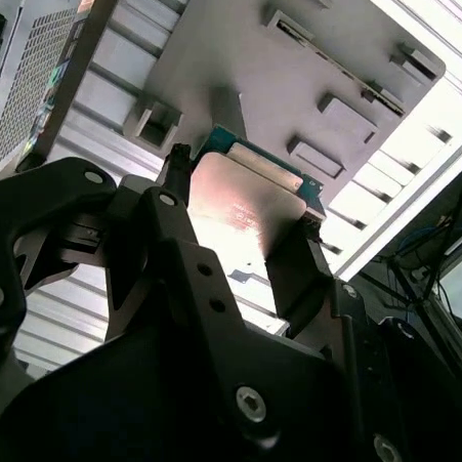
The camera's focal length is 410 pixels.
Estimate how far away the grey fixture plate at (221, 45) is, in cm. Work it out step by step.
Physical size ≈ 21.5 cm
Edge pixels: (180, 19), (389, 133)
Size in pixels = √((389 - 180)² + (133 - 19)²) = 238 px
Distance = focal length × physical size / size in pixels = 410 × 21.5 / 238 = 37.0 cm
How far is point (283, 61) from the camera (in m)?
0.348
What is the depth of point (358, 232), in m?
0.452
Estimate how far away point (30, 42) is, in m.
0.217
